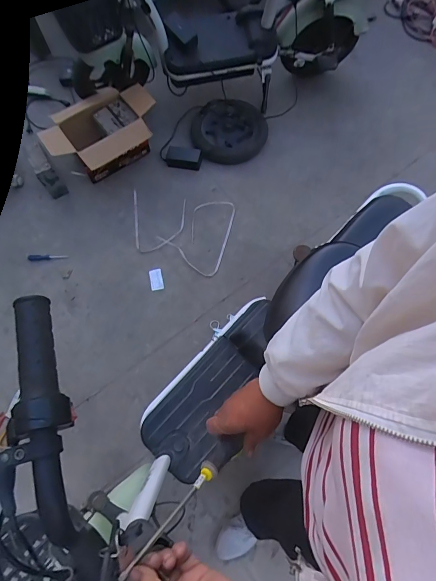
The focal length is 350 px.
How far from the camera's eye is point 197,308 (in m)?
1.459

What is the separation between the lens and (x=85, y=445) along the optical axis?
1199 millimetres

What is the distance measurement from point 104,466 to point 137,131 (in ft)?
4.427

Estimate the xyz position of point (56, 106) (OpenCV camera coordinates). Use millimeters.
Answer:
(-869, -991, 1865)

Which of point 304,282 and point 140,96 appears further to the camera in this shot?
point 140,96

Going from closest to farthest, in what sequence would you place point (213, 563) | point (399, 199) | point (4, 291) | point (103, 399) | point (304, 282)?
point (304, 282) → point (399, 199) → point (213, 563) → point (103, 399) → point (4, 291)

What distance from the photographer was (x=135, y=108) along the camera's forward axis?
1545 millimetres

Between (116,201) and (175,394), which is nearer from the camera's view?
(175,394)

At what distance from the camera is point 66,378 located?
50.73 inches

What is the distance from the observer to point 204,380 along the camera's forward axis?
1.007 meters

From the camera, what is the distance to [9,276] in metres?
1.451

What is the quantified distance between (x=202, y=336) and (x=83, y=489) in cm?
65.3

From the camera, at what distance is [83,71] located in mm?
1586

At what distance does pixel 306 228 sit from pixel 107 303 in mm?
956

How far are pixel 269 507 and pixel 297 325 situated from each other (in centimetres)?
81.5

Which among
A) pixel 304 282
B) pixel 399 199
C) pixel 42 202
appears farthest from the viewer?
pixel 42 202

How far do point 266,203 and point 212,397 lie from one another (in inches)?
40.68

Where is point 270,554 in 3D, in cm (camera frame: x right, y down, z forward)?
(16.7, 83.3, 109.0)

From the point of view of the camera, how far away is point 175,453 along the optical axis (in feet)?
3.155

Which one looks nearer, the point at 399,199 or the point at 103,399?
the point at 399,199

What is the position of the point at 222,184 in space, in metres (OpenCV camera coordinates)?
(0.020, -0.497, 1.625)

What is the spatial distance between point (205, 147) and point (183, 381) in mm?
1148

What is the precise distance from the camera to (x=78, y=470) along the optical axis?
1.167 m
